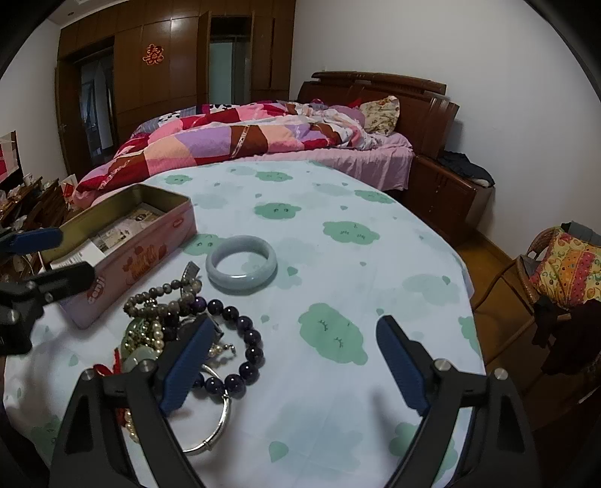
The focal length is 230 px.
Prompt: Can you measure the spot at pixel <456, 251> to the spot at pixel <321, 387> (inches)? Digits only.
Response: 61.7

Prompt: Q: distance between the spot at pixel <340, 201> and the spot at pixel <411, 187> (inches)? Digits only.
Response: 54.0

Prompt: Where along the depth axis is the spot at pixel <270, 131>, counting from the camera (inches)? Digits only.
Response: 40.2

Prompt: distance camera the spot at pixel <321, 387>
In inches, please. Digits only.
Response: 5.4

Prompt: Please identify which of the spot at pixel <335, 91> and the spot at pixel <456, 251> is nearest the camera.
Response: spot at pixel <456, 251>

